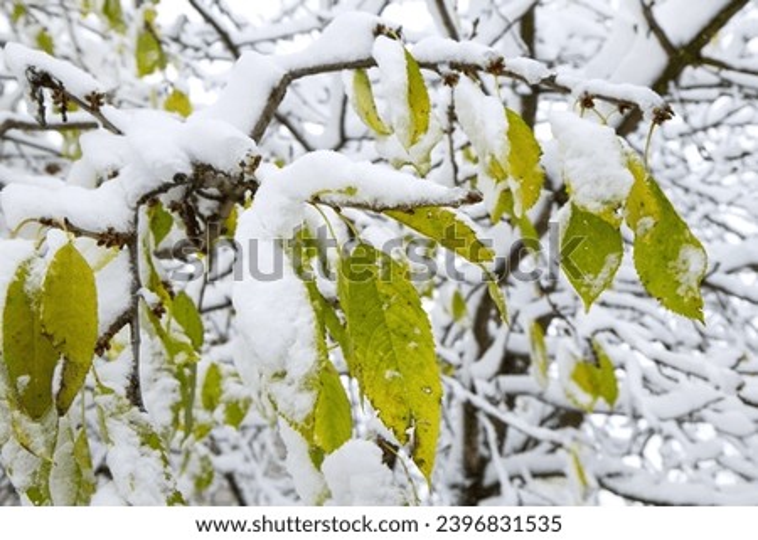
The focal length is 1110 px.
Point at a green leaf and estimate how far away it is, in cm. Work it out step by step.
Location: (393, 349)
Opposite edges: (361, 244), (430, 476)
Apparent span = sqrt((430 - 361)^2 + (476 - 244)^2) = 242 px
Physical span: about 8.6 cm
Distance = focal length * physical span / apparent span = 1110 * 8.6 / 242 = 39.4 cm
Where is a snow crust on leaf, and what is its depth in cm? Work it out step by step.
Location: (592, 164)
Opposite edges: (566, 113), (615, 209)
Apparent span = sqrt((615 - 566)^2 + (209 - 113)^2) = 108 px
Physical span: about 4.4 cm
Distance = focal length * physical span / apparent span = 1110 * 4.4 / 108 = 45.2 cm
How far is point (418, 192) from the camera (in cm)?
40.0
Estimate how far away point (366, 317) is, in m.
0.40
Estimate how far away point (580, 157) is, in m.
0.46
